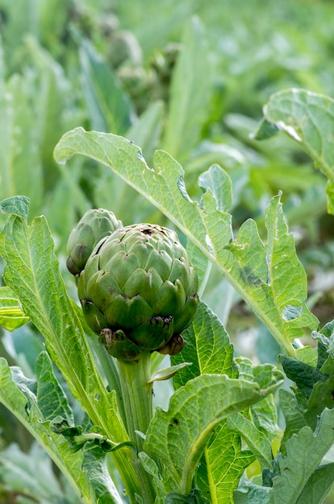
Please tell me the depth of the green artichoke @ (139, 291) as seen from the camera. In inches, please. Roughly 33.8 inches from the viewpoint.
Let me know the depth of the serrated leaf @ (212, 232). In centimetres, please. 93.2 centimetres.
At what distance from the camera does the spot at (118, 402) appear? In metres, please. Maybe 0.954 metres.
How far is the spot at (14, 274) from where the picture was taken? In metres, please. That's 0.909 metres.
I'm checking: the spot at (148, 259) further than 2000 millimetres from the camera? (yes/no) no
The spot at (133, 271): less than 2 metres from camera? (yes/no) yes
